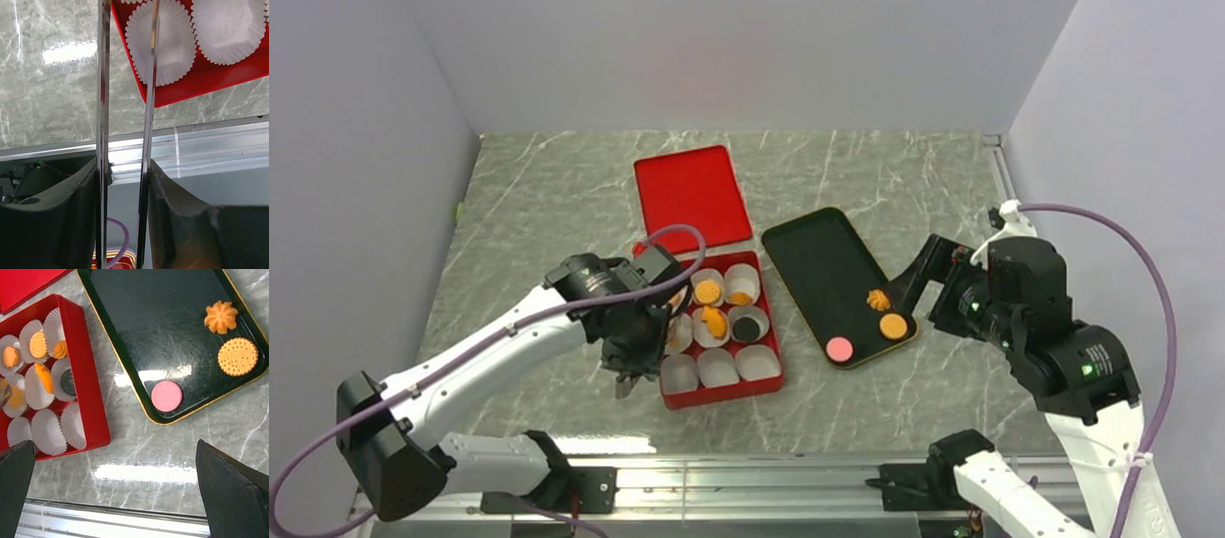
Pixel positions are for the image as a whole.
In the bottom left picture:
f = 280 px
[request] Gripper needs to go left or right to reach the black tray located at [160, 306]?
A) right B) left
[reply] A
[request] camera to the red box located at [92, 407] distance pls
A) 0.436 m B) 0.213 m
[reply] A
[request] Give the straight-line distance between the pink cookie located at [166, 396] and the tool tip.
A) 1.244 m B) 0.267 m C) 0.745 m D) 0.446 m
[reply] B
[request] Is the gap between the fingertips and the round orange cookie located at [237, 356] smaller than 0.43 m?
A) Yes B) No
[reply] A
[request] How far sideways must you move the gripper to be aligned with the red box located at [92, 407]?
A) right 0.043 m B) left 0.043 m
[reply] B
